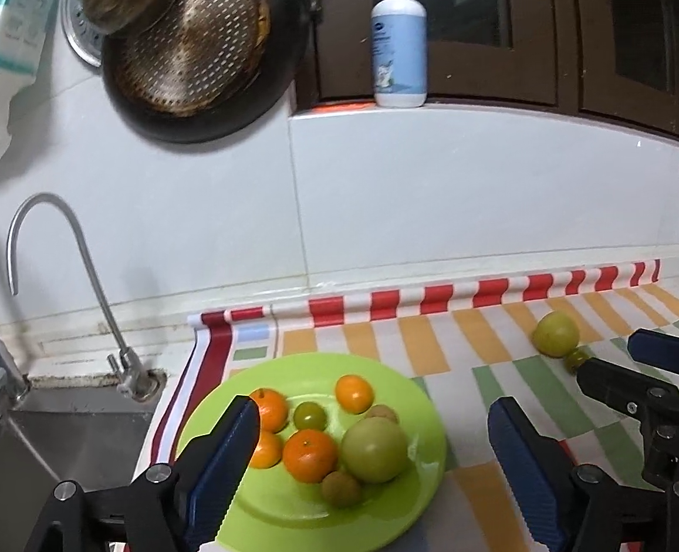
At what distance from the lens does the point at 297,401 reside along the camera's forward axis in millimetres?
323

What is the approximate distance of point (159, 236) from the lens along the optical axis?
15.78 inches

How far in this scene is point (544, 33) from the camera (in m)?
0.37

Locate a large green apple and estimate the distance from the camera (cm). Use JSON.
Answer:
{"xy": [374, 448], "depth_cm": 22.5}

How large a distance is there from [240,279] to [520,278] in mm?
357

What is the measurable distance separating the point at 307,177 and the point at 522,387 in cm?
31.5

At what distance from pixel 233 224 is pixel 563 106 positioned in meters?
0.49

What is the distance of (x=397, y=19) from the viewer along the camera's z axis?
314 millimetres

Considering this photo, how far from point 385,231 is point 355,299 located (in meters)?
0.09

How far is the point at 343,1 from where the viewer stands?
0.35 metres

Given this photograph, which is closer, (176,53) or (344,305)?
(176,53)

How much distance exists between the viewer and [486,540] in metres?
0.18

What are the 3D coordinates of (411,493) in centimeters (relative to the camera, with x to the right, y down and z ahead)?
(4.8, 15.0, 21.3)

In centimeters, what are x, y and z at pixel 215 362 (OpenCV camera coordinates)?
(-14.7, 9.9, 39.8)

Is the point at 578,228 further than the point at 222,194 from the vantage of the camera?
Yes

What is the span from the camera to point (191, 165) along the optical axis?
36.8 cm

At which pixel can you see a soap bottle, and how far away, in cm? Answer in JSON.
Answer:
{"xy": [399, 59], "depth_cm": 33.9}

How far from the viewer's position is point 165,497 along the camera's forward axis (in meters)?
0.07

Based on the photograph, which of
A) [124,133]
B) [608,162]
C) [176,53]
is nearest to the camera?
[176,53]

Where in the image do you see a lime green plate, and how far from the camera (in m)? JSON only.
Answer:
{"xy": [320, 530], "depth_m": 0.198}

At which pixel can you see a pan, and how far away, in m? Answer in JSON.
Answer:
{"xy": [191, 53], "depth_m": 0.275}
